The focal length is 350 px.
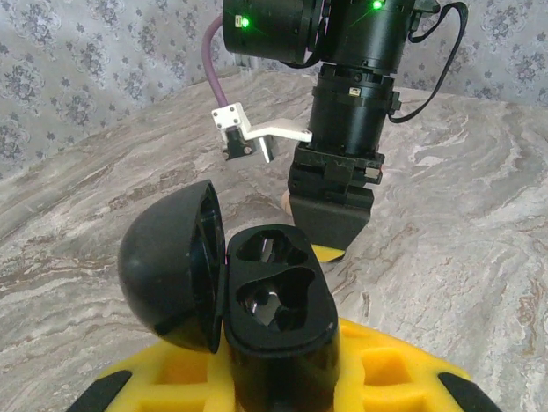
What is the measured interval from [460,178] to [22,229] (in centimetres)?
51.0

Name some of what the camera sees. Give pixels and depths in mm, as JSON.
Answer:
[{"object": "black charging case", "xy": [276, 305], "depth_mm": 72}]

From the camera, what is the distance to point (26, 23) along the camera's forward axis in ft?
1.577

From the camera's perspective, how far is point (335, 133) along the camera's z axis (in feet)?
0.815

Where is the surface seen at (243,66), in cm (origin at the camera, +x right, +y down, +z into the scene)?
(-7.0, -31.7, 78.6)

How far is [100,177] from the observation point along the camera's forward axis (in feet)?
1.529

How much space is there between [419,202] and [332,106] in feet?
0.612

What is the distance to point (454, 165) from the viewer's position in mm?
422

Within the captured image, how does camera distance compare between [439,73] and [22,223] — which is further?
[439,73]

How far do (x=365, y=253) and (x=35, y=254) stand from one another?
0.336 m

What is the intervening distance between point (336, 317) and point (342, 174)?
185 millimetres

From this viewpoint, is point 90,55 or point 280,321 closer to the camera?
point 280,321

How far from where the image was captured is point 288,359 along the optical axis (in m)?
0.052

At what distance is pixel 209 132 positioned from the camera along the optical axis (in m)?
0.542

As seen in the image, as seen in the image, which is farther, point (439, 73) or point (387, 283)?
point (439, 73)

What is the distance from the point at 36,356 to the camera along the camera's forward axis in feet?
0.880

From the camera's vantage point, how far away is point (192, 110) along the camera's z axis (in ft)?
2.023

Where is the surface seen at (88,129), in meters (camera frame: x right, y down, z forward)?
(-0.317, -0.130, 0.591)
